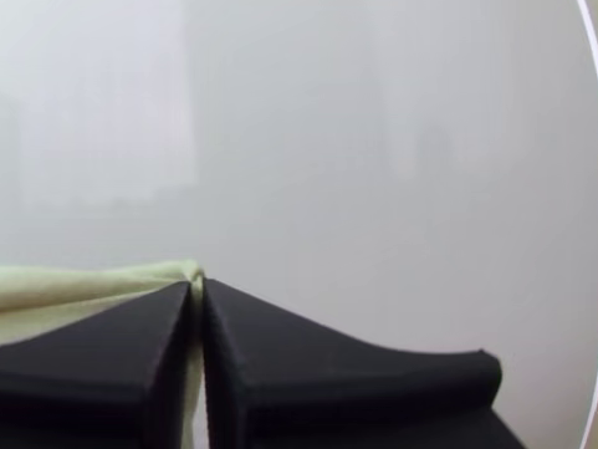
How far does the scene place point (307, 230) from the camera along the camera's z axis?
1.363ft

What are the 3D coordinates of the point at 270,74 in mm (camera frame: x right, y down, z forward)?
(-25, -147, 400)

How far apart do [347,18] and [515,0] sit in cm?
24.9

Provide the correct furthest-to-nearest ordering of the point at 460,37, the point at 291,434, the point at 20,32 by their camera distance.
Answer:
1. the point at 460,37
2. the point at 20,32
3. the point at 291,434

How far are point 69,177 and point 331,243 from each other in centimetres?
26.7

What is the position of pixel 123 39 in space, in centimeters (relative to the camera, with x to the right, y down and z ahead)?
(-17.1, -18.7, 37.4)

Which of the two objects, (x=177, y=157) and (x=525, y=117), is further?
(x=525, y=117)

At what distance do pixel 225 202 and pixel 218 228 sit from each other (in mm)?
26

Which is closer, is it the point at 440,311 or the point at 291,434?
the point at 291,434

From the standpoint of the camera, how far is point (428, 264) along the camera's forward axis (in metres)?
0.441

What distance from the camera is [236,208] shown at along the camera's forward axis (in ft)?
1.320

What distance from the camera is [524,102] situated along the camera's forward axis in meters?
0.453

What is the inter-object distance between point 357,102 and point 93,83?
0.266 meters

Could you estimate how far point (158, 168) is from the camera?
1.271 feet

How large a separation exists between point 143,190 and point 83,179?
6.2 cm

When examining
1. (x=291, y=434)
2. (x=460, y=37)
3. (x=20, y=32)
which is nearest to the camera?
(x=291, y=434)

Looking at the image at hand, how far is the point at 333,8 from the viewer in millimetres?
408

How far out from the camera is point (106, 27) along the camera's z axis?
1.213 feet

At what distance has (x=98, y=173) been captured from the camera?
0.378 meters

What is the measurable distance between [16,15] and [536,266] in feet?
2.206

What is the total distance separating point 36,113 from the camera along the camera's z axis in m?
0.363

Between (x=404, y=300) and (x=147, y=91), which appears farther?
(x=404, y=300)

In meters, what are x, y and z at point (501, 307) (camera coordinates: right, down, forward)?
(0.245, 0.101, 0.462)
